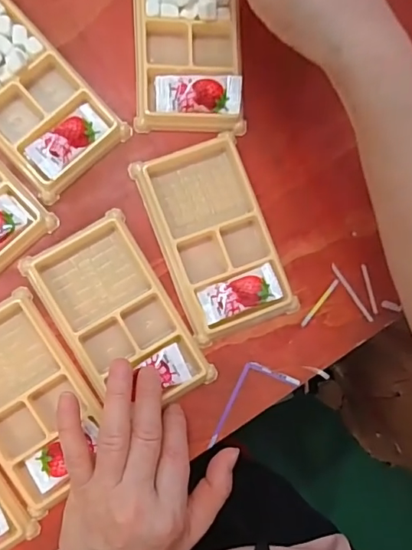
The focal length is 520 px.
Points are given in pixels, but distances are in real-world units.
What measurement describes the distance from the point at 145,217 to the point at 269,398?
0.521 ft

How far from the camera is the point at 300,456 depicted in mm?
1055

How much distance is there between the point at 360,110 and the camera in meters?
0.319

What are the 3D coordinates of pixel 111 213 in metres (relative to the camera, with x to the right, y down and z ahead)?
(-0.068, -0.041, 0.371)

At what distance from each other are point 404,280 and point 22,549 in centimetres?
31.0

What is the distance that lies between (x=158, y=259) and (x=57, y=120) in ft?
0.387

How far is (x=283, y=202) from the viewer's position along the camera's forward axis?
401 millimetres

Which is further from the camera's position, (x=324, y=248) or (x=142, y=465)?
(x=324, y=248)

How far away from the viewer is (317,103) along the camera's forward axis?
1.390ft

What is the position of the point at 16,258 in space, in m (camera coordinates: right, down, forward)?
(-0.132, -0.010, 0.354)

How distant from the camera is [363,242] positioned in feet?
1.333

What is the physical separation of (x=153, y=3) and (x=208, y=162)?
0.115m

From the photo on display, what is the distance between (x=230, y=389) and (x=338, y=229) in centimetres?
14.6

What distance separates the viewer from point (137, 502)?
0.954ft

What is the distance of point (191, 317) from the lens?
367 millimetres

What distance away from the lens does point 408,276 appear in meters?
0.335

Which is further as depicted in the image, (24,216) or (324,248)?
(324,248)

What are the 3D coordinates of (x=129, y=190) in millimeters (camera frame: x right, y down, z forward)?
(-56, -58, 379)

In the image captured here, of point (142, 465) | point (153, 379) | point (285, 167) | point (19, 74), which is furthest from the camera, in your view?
point (285, 167)

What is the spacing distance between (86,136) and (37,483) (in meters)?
0.241

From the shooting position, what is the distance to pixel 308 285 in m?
0.393

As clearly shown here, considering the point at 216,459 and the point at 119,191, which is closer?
the point at 216,459

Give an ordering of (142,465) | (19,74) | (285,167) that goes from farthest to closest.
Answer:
(285,167) → (19,74) → (142,465)
